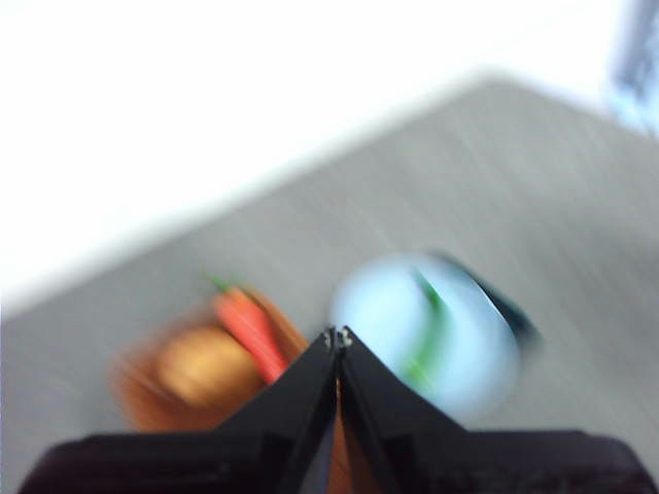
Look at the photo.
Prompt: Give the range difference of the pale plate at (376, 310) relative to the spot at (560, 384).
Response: It's 9.1cm deeper.

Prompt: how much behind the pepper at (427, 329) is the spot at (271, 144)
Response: Roughly 24.3cm.

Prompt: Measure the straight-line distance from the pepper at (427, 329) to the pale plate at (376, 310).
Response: Estimated: 7.2cm.

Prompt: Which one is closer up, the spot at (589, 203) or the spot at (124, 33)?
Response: Pretty sure it's the spot at (124, 33).

